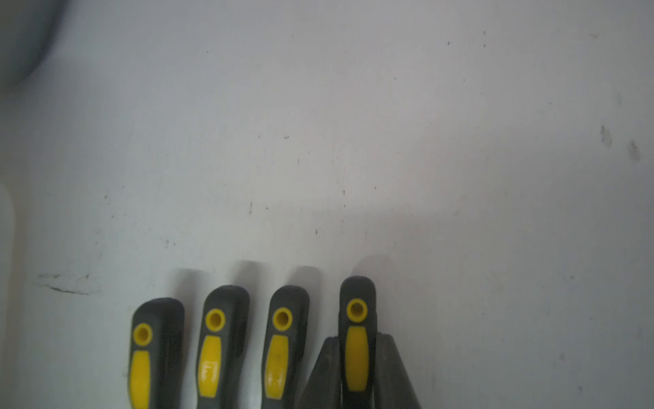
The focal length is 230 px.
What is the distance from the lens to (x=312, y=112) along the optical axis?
129mm

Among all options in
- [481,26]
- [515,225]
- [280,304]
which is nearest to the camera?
[280,304]

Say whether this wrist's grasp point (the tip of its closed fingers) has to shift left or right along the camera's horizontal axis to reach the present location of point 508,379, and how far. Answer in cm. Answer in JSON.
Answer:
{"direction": "right", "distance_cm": 6.7}

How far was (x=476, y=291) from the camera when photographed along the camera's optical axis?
0.346 ft

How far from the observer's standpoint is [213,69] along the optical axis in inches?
5.45

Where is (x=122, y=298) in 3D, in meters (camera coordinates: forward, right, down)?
(0.113, -0.108, 0.039)

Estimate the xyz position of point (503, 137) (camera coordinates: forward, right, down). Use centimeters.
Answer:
(12.1, 8.6, -3.7)

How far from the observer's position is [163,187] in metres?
0.124

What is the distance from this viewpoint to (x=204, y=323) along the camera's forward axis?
0.297ft

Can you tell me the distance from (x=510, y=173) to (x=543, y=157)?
19 millimetres

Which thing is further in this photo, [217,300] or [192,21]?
[192,21]

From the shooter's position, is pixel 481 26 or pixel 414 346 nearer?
pixel 414 346

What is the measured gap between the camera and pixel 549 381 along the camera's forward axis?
0.097m

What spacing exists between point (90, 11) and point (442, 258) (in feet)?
0.855

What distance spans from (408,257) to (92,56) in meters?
0.222

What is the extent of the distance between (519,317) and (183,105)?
0.666 feet

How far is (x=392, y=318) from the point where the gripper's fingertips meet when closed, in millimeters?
22

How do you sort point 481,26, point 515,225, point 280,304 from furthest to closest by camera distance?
point 481,26
point 515,225
point 280,304

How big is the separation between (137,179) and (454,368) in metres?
0.182

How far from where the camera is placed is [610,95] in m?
0.122

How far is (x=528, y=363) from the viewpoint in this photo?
99 mm

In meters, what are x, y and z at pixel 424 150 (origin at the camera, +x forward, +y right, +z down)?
(0.121, 0.045, -0.030)

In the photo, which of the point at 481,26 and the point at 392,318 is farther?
the point at 481,26

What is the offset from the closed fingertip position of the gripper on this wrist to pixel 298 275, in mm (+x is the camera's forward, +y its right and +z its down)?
(16, -25, -22)

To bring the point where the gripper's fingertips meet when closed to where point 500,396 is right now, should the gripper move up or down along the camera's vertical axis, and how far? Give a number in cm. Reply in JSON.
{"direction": "down", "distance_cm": 2.2}

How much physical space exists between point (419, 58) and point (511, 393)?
16.2cm

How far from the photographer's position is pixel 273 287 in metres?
0.110
